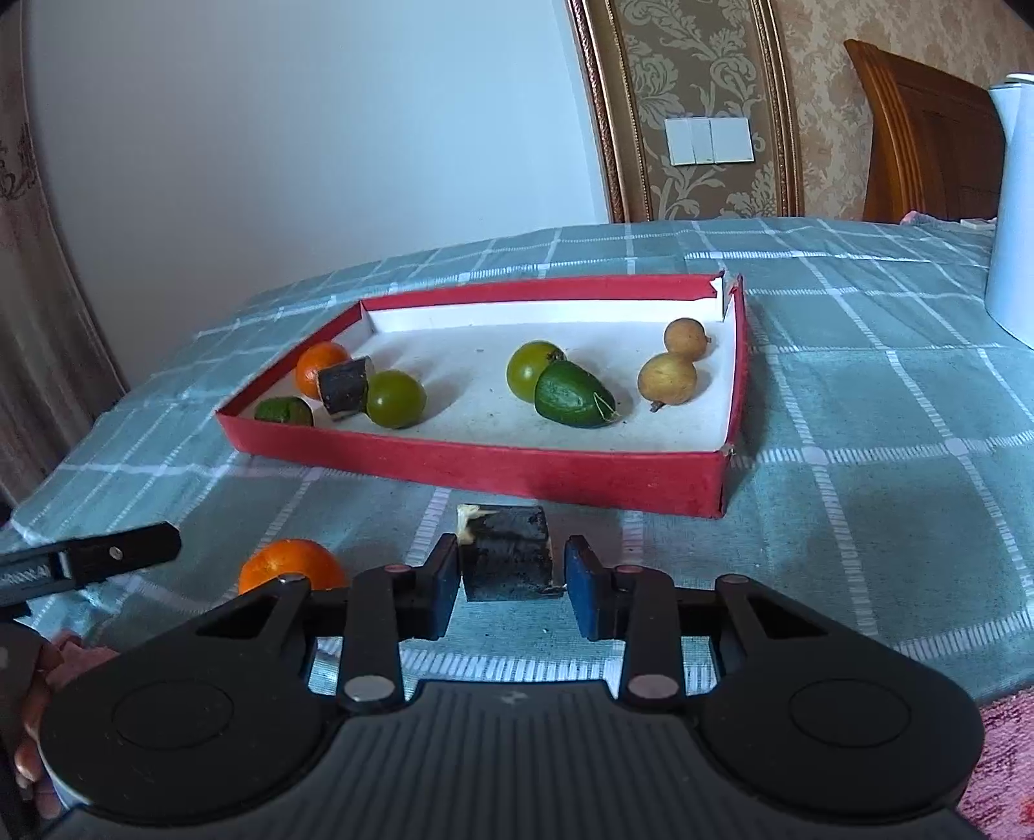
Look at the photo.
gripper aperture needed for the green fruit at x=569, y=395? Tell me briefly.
The true width of the green fruit at x=569, y=395 is 1.1 inches.
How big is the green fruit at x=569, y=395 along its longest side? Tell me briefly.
The longest side of the green fruit at x=569, y=395 is approximately 1.6 inches.
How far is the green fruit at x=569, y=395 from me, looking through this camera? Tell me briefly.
The green fruit at x=569, y=395 lies at roughly 9.1 inches from the camera.
